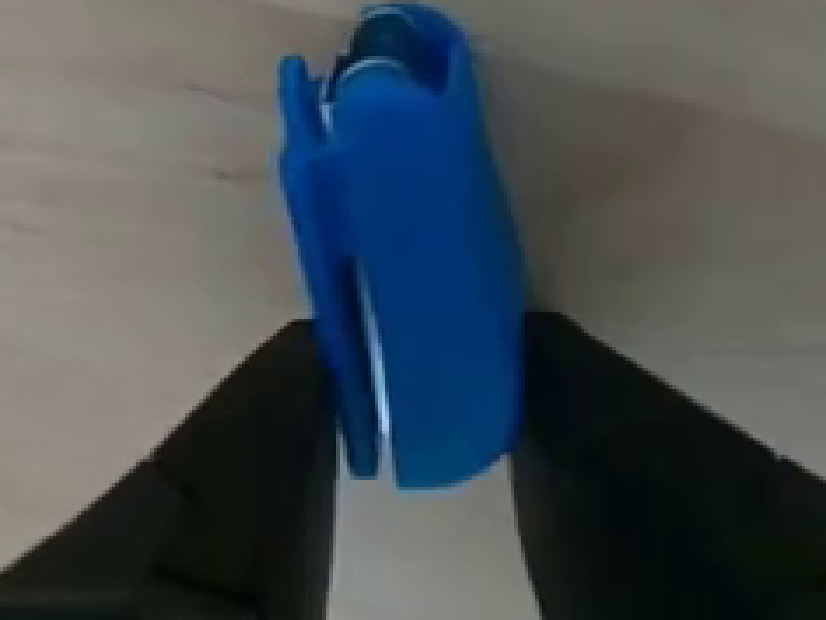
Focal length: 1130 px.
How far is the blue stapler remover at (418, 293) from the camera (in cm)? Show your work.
Real size ≈ 3.8 cm
Edge pixels: (354, 29), (464, 482)
Apparent size = √((464 − 354)² + (482 − 29)²) = 466 px
Distance = focal length × real size ÷ apparent size = 1130 × 3.8 ÷ 466 = 9.2 cm
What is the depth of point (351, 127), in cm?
8.2
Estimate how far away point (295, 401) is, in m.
0.08
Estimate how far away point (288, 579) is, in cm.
6.7
